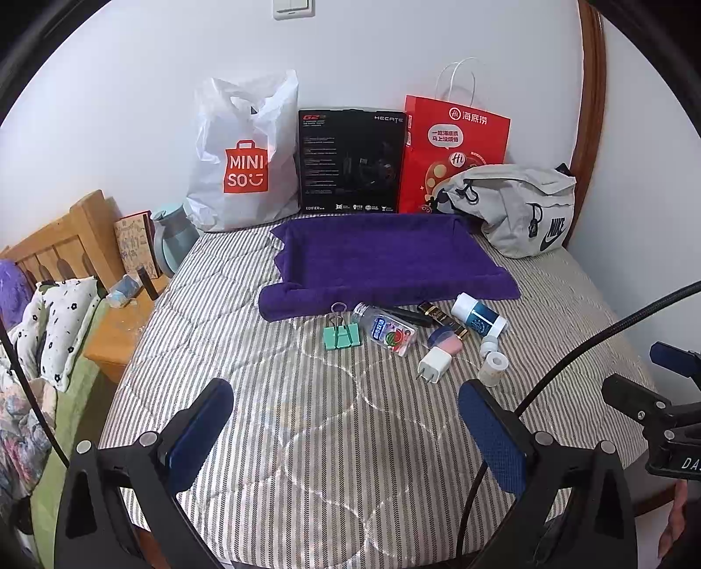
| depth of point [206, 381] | 279 millimeters. |
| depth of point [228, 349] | 315 millimeters. |
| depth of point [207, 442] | 77 millimeters. |
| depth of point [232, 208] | 474 millimeters. |
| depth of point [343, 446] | 233 millimeters. |
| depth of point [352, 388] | 280 millimeters. |
